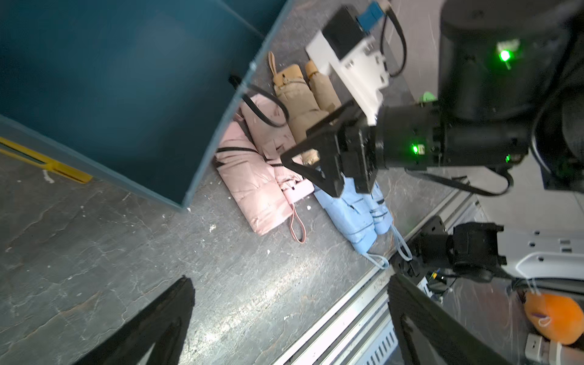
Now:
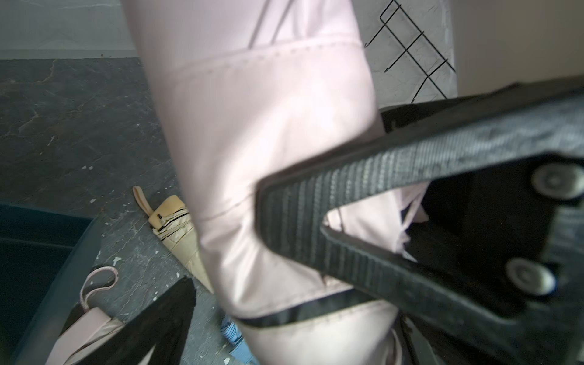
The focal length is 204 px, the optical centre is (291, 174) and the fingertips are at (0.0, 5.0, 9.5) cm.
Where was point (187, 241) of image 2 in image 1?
[299, 101]
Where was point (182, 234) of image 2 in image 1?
[295, 94]
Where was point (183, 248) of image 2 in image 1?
[294, 104]
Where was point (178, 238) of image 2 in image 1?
[291, 96]
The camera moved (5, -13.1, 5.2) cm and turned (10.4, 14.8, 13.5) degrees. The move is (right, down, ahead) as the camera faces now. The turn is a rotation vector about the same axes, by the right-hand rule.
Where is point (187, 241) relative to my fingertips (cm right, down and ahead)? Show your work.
Match in image 1: (299, 101)
Lens distortion: small, but non-square pixels can throw off triangulation
Depth by eye ≈ 30.1 cm
Right of the camera ≈ -15.3 cm
Down from the camera ≈ 9.1 cm
Offset = (right, down, depth) − fingertips = (-15.3, 9.1, 30.1) − (0.0, 5.0, 9.5) = (-15.3, 4.1, 20.6) cm
Between the fingers? no
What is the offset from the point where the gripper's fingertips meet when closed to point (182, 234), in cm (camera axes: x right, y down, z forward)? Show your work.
Match in image 1: (295, 94)
Lens distortion: small, but non-square pixels can throw off triangulation
Depth by eye ≈ 30.2 cm
Right of the camera ≈ -16.1 cm
Down from the camera ≈ 8.2 cm
Offset = (right, down, depth) − fingertips = (-16.1, 8.2, 30.2) − (0.0, 5.0, 9.5) = (-16.1, 3.2, 20.7) cm
Between the fingers? no
